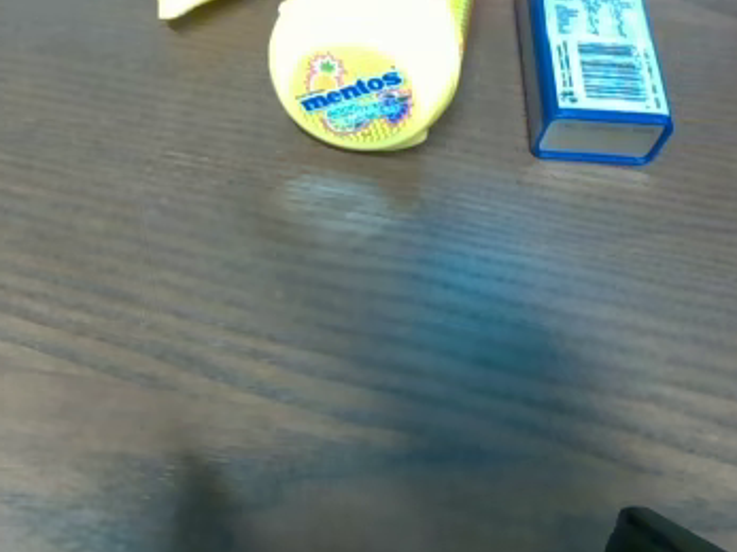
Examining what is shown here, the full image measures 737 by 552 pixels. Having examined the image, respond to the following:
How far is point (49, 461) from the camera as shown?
0.17 metres

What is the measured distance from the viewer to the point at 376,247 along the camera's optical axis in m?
0.21

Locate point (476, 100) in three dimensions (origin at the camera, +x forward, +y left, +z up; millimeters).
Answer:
(249, -37, 61)

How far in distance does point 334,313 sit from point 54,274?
0.08 m

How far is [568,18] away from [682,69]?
5.6 cm

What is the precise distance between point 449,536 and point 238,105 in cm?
15.4

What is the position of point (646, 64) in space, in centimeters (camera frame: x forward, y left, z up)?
(23.3, -8.7, 6.7)

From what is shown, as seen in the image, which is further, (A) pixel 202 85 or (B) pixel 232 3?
(B) pixel 232 3

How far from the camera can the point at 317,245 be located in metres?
0.21

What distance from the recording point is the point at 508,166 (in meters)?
0.24

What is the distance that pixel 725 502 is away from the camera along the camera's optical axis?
188 mm

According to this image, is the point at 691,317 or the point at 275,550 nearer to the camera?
the point at 275,550

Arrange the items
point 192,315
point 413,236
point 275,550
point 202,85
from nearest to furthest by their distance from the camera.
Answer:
point 275,550 < point 192,315 < point 413,236 < point 202,85

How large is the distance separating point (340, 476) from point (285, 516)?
0.02m

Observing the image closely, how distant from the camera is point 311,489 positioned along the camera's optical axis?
0.17 m

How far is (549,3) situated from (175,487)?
0.645ft

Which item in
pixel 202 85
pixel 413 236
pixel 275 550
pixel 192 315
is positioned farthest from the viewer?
pixel 202 85

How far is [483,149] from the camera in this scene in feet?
0.78

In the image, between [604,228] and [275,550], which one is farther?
[604,228]

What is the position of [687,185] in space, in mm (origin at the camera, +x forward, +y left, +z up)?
(240, -103, 29)

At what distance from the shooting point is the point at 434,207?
22.4 centimetres

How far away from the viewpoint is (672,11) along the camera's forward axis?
0.28m

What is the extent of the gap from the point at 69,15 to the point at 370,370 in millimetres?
178
